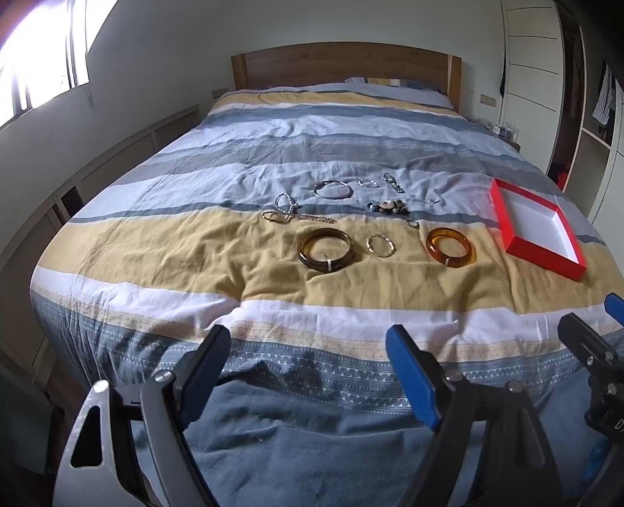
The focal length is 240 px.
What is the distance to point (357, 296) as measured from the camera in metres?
0.26

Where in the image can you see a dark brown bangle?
(326, 250)

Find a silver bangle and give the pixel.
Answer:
(332, 189)

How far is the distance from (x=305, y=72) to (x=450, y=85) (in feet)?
3.80

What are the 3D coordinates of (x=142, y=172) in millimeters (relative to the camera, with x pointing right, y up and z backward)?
(-587, 319, -650)

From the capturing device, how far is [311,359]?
0.20m

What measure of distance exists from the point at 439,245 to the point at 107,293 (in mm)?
520

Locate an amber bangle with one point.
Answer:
(449,247)

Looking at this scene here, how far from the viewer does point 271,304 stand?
0.27 metres

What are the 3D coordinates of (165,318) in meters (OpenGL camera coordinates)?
(-0.172, -0.067, -0.245)

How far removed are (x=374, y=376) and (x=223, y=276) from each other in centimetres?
21.3

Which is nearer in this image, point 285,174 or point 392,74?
point 285,174

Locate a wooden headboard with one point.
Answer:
(343, 64)

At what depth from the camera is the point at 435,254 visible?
0.30 metres

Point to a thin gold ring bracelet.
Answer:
(379, 245)

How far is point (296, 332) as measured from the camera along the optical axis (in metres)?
0.22

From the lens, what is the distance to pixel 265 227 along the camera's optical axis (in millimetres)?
350

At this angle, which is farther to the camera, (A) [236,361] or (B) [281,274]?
(B) [281,274]

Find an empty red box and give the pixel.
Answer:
(546, 250)

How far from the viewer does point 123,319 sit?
247 mm

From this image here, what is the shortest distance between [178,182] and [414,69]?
1858 millimetres

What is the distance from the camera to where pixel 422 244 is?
0.32 m

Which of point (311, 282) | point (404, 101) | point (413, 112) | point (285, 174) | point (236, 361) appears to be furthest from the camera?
point (404, 101)
